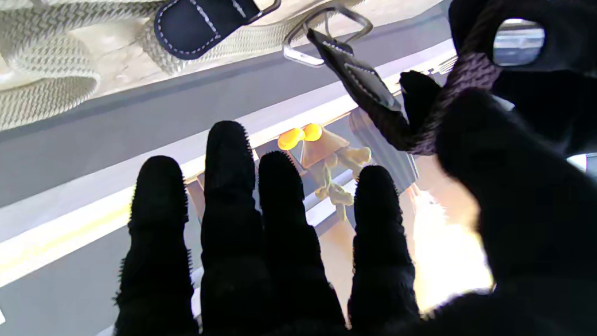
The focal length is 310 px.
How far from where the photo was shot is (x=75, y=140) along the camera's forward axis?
0.35m

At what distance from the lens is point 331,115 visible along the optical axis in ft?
1.86

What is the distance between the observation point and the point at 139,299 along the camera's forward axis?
93 mm

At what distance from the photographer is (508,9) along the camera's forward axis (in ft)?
0.34

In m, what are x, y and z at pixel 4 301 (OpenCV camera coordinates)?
(-0.273, 0.124, 0.289)

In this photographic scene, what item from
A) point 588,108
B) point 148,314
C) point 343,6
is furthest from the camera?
point 343,6

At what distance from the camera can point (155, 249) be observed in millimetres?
103

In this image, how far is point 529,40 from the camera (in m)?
0.10

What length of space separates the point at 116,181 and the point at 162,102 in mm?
120

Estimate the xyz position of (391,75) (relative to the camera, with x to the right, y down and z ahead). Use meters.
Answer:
(0.206, -0.206, 0.689)

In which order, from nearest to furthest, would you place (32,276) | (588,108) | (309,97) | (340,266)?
(588,108) < (32,276) < (340,266) < (309,97)

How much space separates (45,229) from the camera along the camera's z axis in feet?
1.05

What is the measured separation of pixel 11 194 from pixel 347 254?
42.9 cm

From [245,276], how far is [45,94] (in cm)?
29.8

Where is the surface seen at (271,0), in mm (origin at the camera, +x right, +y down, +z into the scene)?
(-27, -171, 311)

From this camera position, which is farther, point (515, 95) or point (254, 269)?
point (515, 95)

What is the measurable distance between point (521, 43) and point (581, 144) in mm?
68

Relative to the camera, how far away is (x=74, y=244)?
0.33m

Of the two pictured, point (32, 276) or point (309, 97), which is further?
point (309, 97)

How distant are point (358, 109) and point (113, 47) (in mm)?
446

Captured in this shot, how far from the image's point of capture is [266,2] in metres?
0.31

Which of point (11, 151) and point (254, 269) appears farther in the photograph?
point (11, 151)

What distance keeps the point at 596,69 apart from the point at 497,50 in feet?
0.10
